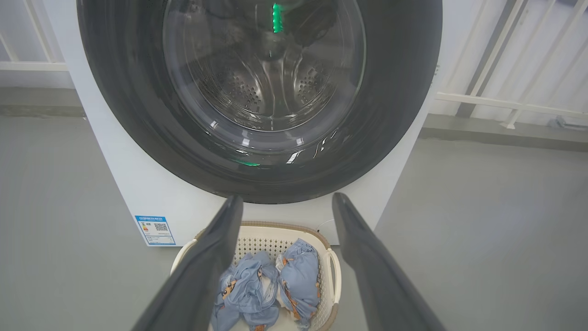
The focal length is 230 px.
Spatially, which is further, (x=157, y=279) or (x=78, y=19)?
(x=157, y=279)

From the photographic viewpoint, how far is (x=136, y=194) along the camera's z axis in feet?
1.468

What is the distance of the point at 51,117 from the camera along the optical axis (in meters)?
1.015

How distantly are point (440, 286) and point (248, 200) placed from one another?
0.514m

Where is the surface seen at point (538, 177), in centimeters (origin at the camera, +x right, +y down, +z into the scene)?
(112.7, 8.4, 99.2)

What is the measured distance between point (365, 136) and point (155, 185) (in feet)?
1.310

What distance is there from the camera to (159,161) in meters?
0.375

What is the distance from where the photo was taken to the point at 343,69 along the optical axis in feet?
1.183

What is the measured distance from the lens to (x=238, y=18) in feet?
1.066

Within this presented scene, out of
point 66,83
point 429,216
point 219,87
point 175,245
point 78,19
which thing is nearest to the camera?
point 78,19

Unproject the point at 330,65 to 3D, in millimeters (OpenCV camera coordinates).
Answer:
(60, -152, 364)

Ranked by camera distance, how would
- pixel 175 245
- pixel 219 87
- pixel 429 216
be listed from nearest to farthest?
pixel 219 87
pixel 175 245
pixel 429 216

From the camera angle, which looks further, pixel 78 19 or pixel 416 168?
pixel 416 168

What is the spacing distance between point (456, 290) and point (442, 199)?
35.7cm

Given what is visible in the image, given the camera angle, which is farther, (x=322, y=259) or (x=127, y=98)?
(x=322, y=259)

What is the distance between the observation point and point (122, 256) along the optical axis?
1.748ft

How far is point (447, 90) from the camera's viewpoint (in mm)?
1236

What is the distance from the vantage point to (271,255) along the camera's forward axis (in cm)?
52.7

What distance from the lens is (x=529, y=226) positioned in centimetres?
73.1

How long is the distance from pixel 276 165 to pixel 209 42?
221 mm

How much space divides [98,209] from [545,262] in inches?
51.53

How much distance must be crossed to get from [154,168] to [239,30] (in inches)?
11.15

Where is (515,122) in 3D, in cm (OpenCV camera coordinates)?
(127.9, -21.3, 126.0)
